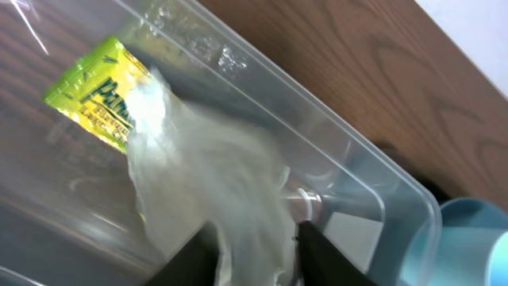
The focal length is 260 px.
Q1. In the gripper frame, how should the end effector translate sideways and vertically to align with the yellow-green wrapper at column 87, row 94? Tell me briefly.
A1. Move the gripper 102 mm left and 30 mm up.

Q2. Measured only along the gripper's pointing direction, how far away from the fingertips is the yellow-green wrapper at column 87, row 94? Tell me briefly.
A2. Still 82 mm.

